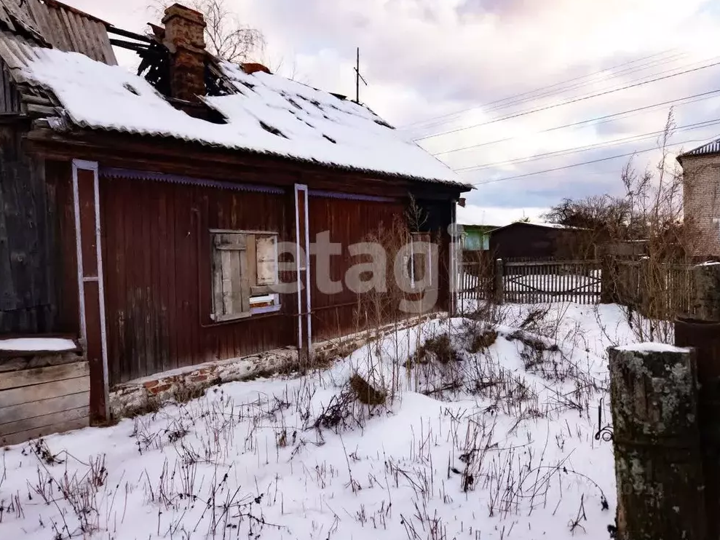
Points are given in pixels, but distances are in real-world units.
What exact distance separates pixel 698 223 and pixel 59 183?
9275mm

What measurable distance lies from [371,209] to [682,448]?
7.31 meters

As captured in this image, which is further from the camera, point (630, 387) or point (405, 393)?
point (405, 393)

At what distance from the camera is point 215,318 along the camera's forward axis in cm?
625

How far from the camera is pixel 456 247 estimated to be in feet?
32.9

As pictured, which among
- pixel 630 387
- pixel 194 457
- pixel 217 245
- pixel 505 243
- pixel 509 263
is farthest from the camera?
pixel 505 243

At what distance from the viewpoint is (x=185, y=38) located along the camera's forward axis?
22.1 feet

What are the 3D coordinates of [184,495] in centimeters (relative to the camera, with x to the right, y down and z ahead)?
(-126, 162, 341)

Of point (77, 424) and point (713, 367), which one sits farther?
point (77, 424)

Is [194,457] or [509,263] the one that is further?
[509,263]

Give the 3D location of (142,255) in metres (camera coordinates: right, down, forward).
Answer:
(-2.56, -0.17, 5.58)

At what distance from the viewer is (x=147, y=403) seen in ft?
17.8

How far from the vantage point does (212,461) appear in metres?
3.96

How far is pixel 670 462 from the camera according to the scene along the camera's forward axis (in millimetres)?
1406

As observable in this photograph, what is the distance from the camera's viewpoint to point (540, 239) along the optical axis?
22984mm

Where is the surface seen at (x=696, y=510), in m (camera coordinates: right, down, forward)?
(0.99, 0.71, 1.39)

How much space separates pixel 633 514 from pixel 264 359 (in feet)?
19.0

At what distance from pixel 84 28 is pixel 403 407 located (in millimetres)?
6600

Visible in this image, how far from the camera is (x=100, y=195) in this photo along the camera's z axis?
5.19 meters

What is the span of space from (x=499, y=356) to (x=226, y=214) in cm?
423

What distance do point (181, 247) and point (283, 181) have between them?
1.80 metres

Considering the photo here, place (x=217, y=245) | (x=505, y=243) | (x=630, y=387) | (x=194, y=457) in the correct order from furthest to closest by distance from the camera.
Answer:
1. (x=505, y=243)
2. (x=217, y=245)
3. (x=194, y=457)
4. (x=630, y=387)

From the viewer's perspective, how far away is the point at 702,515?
1.38 metres
